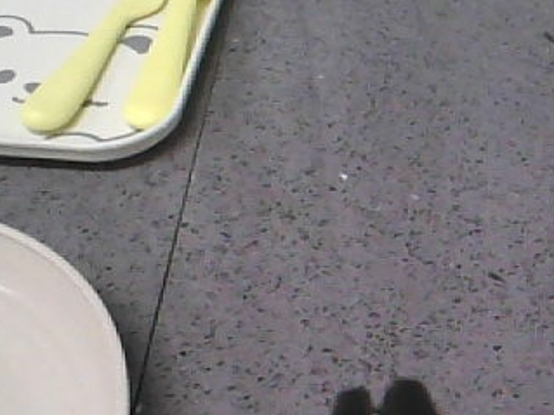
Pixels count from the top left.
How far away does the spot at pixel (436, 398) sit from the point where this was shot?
about 27.9 centimeters

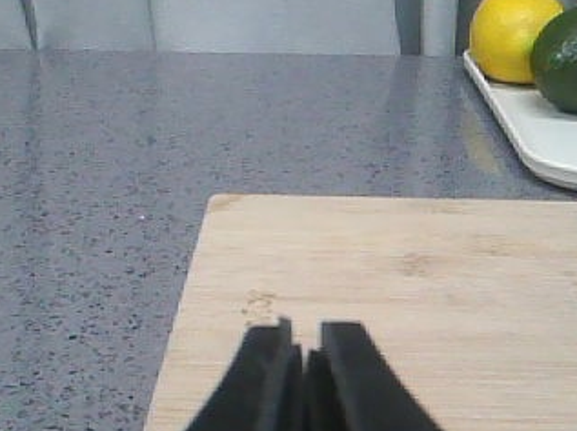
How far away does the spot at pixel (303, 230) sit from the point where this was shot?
about 34.7 centimeters

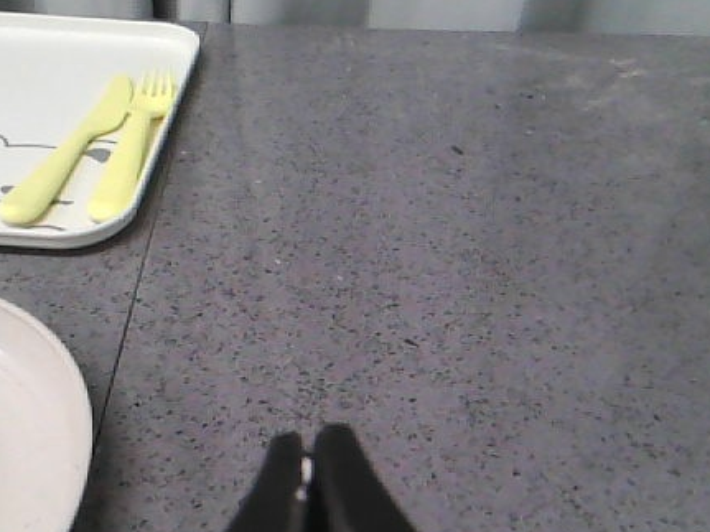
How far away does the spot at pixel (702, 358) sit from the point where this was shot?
about 36.0 centimeters

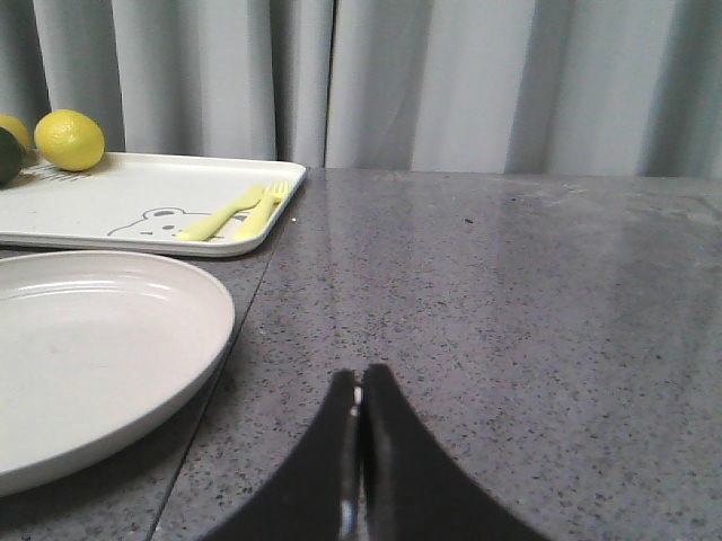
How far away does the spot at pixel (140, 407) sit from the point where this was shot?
about 26.0 centimeters

